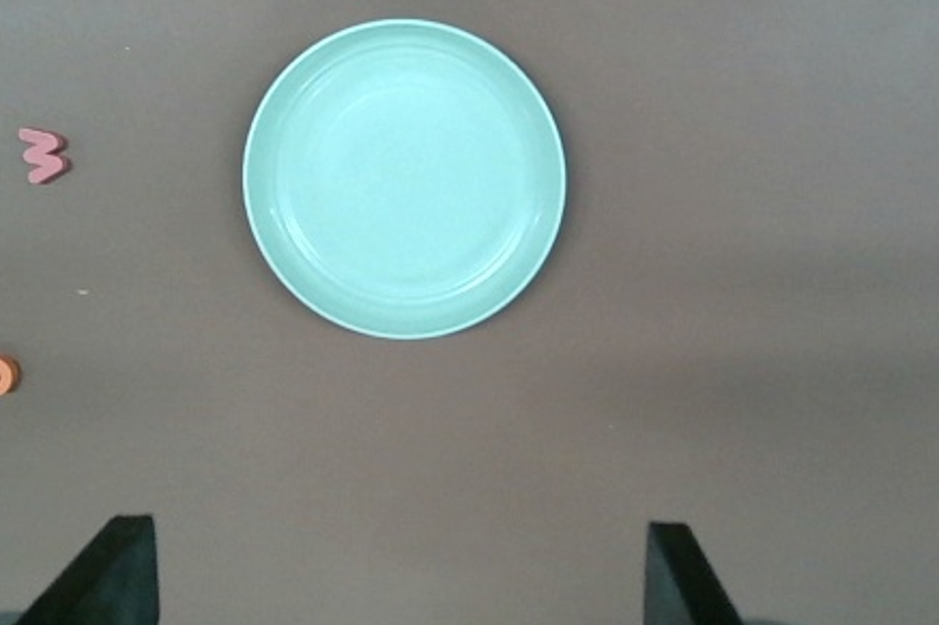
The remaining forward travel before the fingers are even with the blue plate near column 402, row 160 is 0.37 m.
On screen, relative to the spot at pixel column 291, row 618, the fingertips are higher.
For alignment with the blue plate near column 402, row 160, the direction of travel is left.
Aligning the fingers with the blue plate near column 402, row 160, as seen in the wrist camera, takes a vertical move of 0.07 m up.
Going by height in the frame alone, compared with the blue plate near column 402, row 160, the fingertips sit lower.
